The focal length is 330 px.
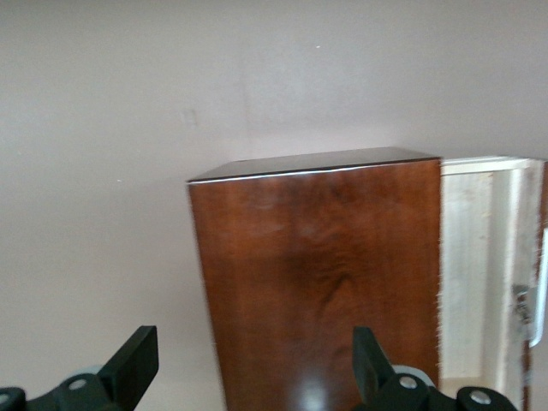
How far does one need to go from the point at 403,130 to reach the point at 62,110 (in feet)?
1.824

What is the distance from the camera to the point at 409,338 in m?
0.363

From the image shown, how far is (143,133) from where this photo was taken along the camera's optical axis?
1.792 ft

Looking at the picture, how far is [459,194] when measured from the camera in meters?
0.410

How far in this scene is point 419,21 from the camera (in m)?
0.473

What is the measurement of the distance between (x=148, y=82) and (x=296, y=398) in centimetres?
50.3

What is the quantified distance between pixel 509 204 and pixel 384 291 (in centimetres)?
17.9

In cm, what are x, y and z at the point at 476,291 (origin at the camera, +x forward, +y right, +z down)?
(43.6, 26.5, 10.9)

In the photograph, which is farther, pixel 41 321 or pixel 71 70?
pixel 41 321

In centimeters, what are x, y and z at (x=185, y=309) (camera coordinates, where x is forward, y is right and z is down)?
(61.7, -17.0, 18.7)

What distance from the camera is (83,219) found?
592mm

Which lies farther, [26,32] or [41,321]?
[41,321]

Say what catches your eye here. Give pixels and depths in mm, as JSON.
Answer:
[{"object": "tray", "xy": [475, 282], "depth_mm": 433}]

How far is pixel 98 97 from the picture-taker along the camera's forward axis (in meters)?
0.539

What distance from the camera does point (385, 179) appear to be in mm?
325

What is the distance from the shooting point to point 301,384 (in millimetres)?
389

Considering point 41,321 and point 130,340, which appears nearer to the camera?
point 130,340

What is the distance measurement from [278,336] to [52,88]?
1.748 ft
